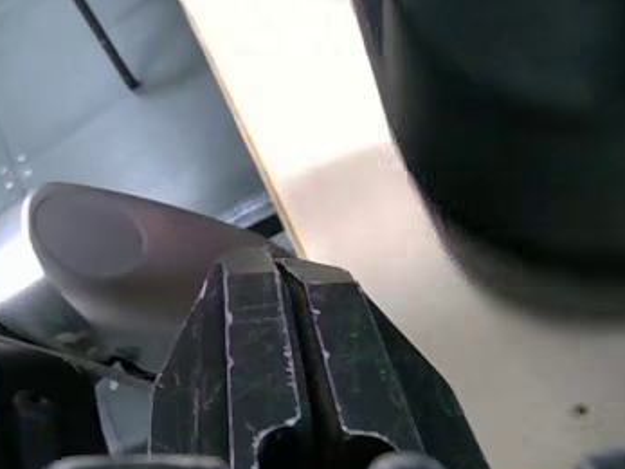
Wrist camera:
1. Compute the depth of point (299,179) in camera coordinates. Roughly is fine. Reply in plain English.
164 mm or so.
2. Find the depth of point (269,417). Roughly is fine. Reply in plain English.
It's roughly 65 mm from the lens.
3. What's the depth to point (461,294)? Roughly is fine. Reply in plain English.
Around 143 mm.
